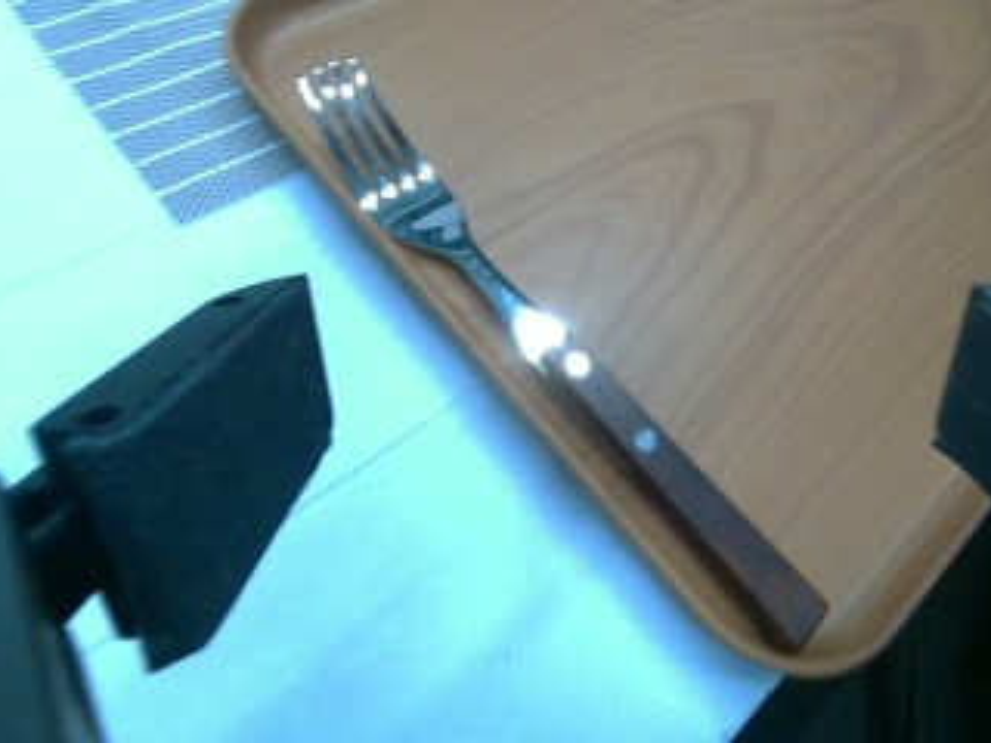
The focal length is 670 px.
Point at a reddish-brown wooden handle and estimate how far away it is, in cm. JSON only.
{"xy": [772, 592], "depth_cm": 17.0}
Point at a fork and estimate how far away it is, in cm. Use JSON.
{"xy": [407, 202], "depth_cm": 19.8}
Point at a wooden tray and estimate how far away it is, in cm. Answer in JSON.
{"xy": [750, 178], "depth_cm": 23.3}
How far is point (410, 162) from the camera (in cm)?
20.5
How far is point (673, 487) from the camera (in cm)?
17.4
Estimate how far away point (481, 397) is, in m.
0.183
